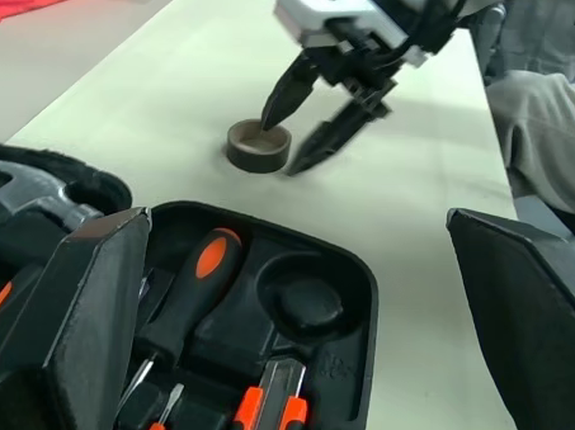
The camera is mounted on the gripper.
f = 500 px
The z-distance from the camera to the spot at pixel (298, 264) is 28 cm.
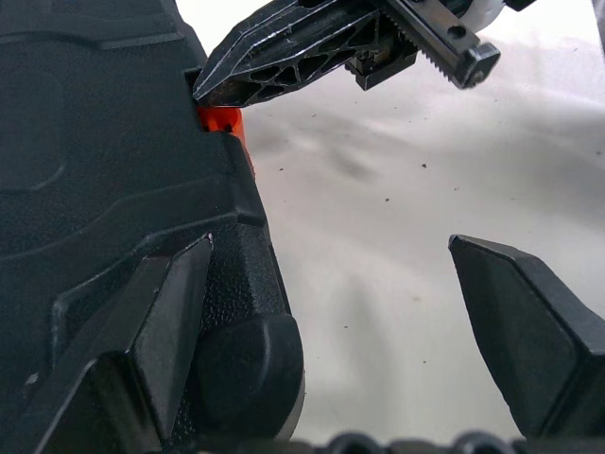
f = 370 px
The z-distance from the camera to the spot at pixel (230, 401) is 9 cm.
